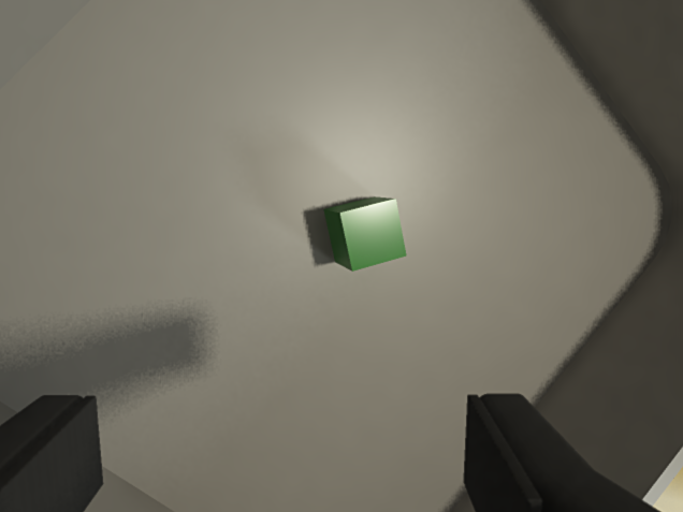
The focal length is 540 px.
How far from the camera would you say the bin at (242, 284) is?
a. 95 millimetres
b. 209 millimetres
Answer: b
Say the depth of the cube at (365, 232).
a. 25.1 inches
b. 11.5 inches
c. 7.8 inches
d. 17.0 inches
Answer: c
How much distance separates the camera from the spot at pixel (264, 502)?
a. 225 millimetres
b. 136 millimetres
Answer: a
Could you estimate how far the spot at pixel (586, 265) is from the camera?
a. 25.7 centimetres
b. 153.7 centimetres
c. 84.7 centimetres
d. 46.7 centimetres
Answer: a
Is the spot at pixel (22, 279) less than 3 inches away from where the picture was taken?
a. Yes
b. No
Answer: b
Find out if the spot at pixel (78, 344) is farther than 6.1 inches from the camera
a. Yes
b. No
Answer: a
